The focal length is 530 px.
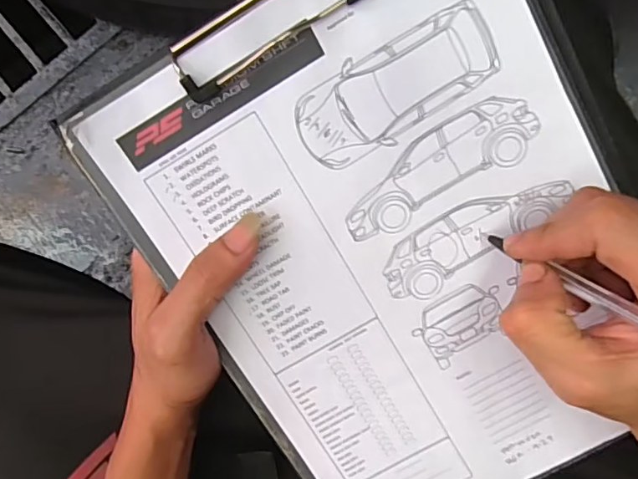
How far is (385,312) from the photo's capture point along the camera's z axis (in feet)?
0.94

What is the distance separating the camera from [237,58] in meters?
0.25

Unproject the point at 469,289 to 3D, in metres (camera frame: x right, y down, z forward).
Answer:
(0.079, 0.027, 0.287)

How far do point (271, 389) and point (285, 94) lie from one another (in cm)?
15.7

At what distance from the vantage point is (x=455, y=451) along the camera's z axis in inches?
12.08

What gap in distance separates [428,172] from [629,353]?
0.12 meters

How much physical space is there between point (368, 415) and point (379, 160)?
0.14 metres

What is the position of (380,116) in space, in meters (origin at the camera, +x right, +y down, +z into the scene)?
(0.029, -0.060, 0.260)

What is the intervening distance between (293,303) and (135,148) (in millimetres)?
113

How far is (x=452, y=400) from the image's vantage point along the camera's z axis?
300mm

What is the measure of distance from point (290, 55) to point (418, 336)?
0.16 meters

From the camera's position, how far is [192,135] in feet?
0.83

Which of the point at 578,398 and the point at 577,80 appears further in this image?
the point at 577,80

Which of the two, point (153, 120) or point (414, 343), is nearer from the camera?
point (153, 120)

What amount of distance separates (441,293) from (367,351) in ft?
0.17

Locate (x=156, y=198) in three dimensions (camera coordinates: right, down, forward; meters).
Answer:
(-0.082, -0.020, 0.258)

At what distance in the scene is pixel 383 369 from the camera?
293 millimetres

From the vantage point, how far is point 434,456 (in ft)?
1.01

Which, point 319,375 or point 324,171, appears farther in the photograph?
point 319,375

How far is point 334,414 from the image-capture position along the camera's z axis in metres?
0.30

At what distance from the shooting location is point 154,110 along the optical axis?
0.25 meters
